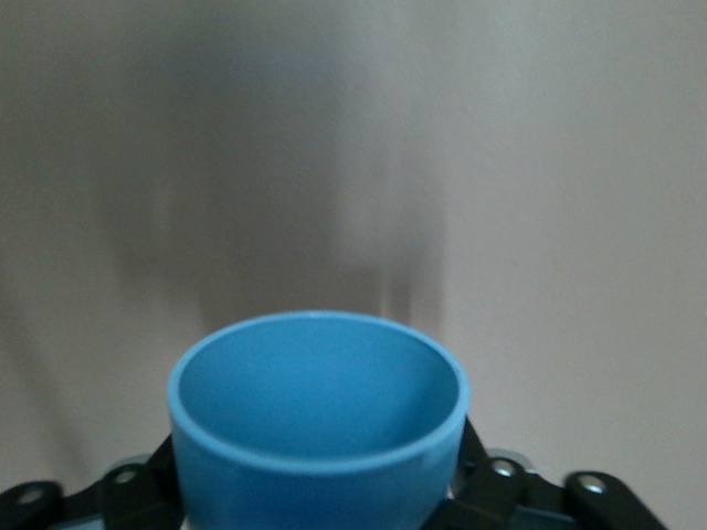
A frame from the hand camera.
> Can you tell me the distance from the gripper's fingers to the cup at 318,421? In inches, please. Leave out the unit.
0.5
